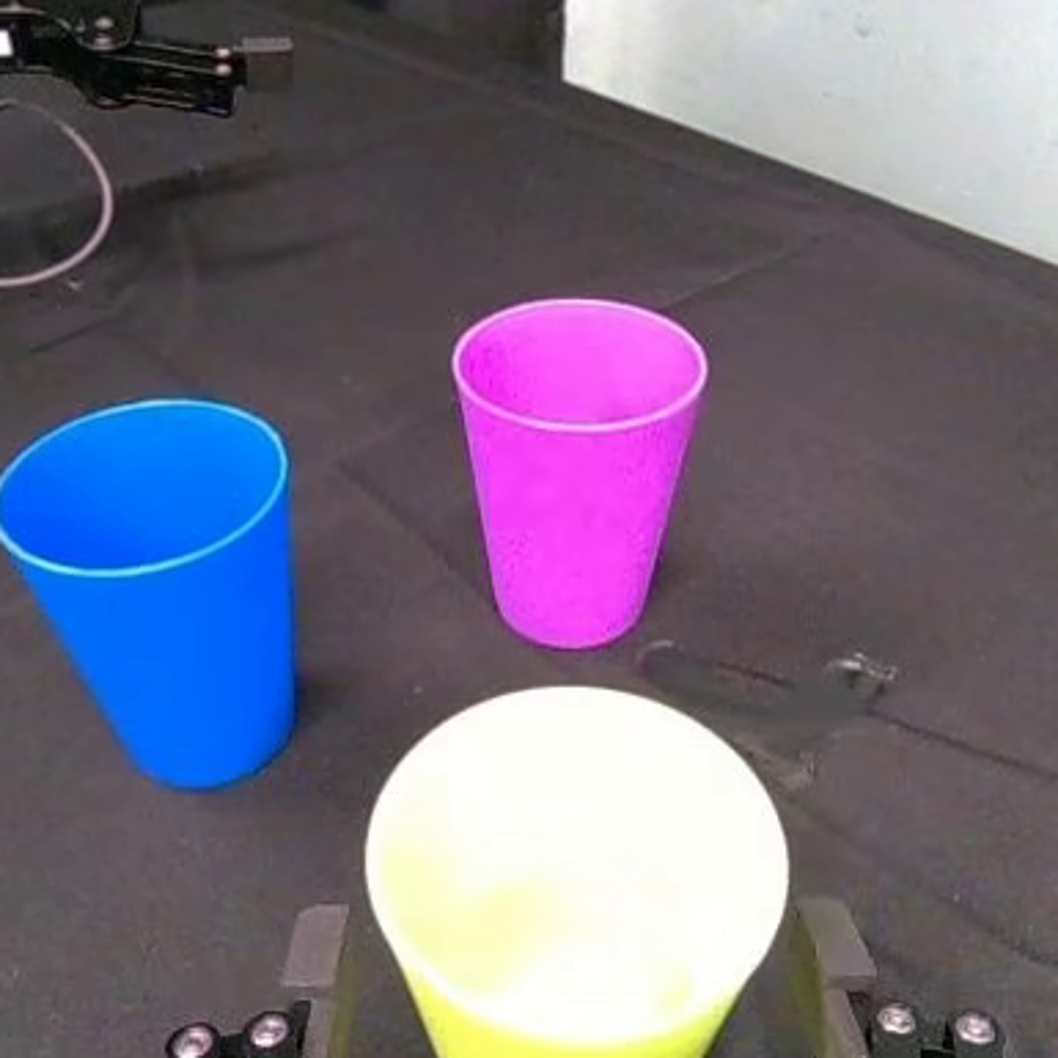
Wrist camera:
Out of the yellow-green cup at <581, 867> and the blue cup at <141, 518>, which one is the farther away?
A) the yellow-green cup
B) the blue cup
B

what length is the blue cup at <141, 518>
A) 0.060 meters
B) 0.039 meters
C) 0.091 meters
C

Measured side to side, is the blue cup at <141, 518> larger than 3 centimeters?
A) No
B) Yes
B

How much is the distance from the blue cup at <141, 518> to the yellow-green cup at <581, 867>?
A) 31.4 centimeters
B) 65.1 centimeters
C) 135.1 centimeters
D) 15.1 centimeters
D

